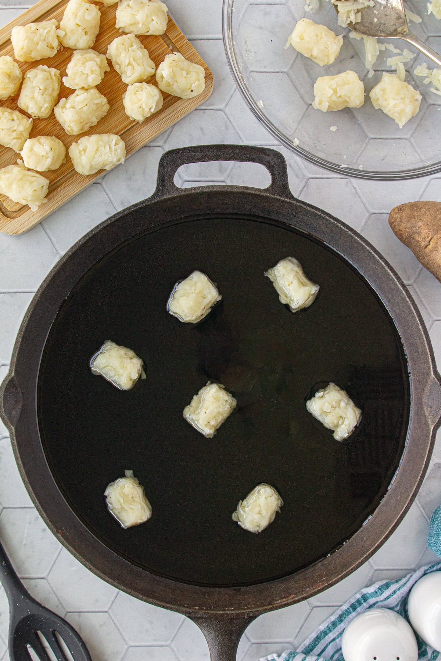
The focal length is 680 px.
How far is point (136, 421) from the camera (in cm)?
53.3
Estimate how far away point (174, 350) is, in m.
0.532
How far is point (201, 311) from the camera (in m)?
0.521
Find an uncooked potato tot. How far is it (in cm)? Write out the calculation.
Location: (97, 152)
Endpoints: (71, 158), (125, 146)
Span in pixels = sqrt((125 - 71)^2 + (158 - 146)^2) = 55 px
True span: about 4.2 cm
Distance = focal length * true span / span in pixels = 680 * 4.2 / 55 = 51.9 cm
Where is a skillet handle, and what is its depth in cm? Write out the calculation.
Location: (222, 154)
Endpoints: (158, 166), (286, 165)
Span in pixels = sqrt((286 - 158)^2 + (166 - 165)^2) = 128 px
True span: about 9.2 cm
Distance = focal length * true span / span in pixels = 680 * 9.2 / 128 = 48.9 cm
